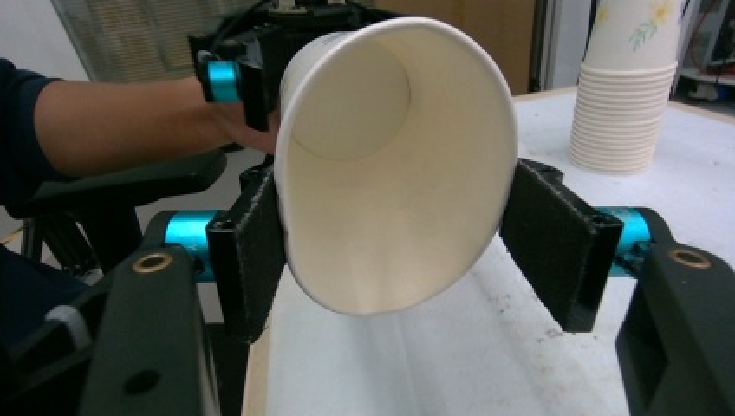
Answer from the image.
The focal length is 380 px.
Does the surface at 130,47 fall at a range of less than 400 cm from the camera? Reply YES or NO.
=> YES
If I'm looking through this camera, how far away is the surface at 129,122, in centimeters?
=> Approximately 33.4 cm
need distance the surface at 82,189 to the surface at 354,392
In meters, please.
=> Approximately 0.387 m
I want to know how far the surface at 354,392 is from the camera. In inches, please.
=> Approximately 7.8 in
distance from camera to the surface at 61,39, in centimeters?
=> Approximately 162.6 cm
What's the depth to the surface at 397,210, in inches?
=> Approximately 5.1 in
